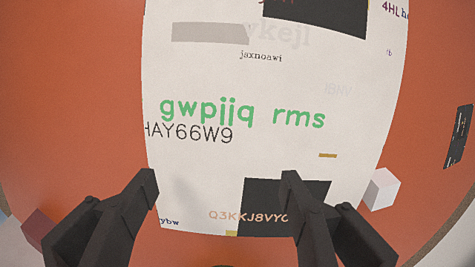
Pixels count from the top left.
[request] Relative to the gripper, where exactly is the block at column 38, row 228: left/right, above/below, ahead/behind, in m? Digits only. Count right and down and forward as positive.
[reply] (-0.298, 0.135, 0.018)
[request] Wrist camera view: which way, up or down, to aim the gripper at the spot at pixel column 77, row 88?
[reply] up
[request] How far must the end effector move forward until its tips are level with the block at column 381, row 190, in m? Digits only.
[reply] 0.013
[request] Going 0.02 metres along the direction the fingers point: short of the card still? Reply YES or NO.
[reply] YES
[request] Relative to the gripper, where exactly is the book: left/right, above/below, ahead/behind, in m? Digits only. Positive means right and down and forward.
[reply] (0.027, -0.040, 0.018)
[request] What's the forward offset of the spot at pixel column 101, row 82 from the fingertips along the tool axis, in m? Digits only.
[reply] 0.043
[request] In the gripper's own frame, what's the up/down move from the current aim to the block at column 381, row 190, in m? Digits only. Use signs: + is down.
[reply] 0.026
